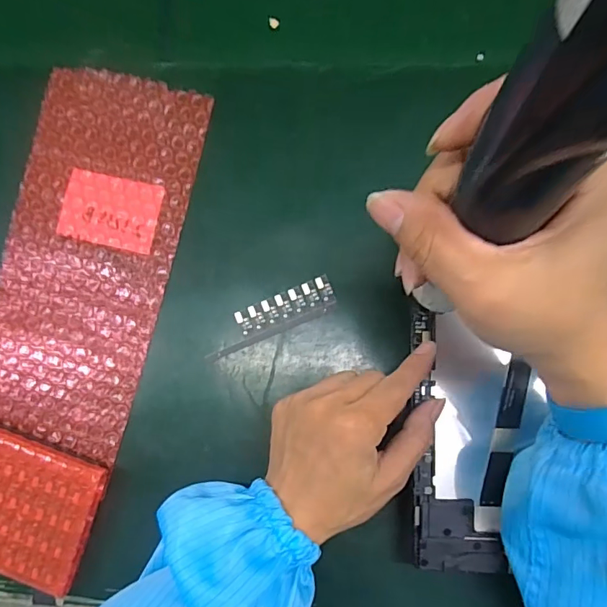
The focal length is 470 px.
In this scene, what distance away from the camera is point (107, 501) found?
0.998ft

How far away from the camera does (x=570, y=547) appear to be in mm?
233

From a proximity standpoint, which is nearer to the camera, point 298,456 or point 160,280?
point 298,456

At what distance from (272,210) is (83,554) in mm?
276

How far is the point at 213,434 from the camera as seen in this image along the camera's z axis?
0.315m

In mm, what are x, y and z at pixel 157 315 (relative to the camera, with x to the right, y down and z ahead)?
(-103, 10, 327)

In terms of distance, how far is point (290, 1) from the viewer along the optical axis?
0.382m

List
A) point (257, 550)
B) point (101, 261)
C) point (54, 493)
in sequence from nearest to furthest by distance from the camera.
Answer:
point (257, 550) < point (54, 493) < point (101, 261)

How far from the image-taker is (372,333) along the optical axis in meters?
0.324

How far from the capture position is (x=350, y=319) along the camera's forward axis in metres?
0.327

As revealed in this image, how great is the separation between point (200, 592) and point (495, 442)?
197 millimetres

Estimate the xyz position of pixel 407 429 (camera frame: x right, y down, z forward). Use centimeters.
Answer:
(6.0, 7.5, 27.1)

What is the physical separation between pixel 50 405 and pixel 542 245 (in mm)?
307

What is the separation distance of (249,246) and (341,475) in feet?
0.567

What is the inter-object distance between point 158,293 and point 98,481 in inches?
5.27

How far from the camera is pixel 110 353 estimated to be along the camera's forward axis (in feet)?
1.054

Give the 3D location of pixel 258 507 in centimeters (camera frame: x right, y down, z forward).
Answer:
(-2.7, 12.0, 25.7)

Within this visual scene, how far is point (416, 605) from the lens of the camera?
45.9cm

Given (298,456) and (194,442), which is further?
(194,442)

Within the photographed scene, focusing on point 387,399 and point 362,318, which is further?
point 362,318

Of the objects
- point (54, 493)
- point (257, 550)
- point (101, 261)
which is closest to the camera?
point (257, 550)

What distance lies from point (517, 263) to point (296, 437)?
0.150 meters

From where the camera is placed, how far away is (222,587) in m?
0.225
